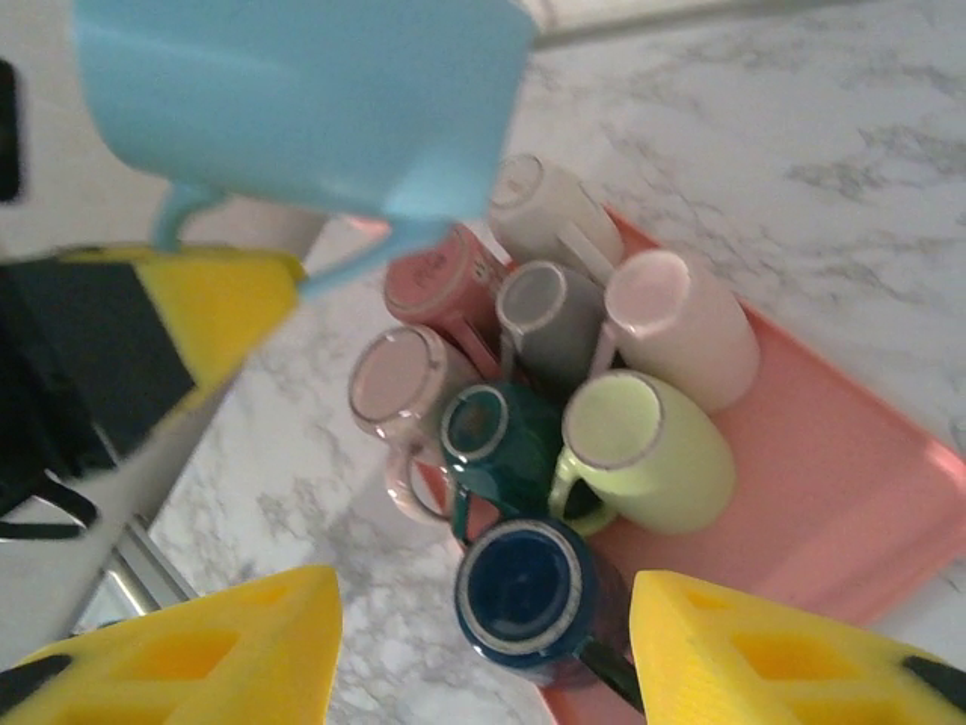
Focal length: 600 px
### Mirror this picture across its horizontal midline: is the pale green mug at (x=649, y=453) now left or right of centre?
right

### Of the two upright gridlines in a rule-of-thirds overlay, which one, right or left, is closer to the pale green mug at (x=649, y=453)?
right

